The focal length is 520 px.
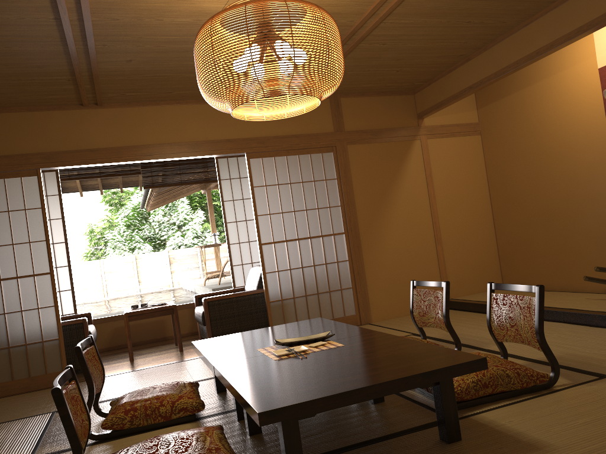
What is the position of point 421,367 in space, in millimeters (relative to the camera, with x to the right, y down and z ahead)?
(493, 541, 2181)

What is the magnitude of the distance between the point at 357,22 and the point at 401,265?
280 centimetres

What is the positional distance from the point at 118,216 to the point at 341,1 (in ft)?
50.5

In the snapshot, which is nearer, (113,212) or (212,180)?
(212,180)

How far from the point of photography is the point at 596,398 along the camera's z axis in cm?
252

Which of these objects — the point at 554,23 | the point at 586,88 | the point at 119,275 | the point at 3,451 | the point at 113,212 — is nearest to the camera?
the point at 3,451

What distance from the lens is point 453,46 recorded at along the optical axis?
4.69 m

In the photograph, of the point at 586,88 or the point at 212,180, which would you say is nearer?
the point at 586,88

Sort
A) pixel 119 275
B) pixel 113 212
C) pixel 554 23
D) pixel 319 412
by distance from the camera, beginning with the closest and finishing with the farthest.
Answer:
1. pixel 319 412
2. pixel 554 23
3. pixel 119 275
4. pixel 113 212

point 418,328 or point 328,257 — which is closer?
point 418,328

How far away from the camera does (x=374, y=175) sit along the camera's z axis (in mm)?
5756

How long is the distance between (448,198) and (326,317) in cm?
330

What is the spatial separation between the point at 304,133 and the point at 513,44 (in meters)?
2.14

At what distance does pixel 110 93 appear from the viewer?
4.65m

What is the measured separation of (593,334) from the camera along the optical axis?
3.77 m

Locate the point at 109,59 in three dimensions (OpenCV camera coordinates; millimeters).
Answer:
(-1440, -1325, 3899)

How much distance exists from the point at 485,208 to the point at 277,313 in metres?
3.51

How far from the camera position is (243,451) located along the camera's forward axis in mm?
2481

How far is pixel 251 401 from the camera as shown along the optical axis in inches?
79.9

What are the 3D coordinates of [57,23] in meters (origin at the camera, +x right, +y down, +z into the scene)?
(-1.52, -1.32, 3.24)

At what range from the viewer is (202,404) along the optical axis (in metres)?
3.04

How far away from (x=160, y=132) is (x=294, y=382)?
3524 millimetres

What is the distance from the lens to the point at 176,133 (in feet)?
16.7
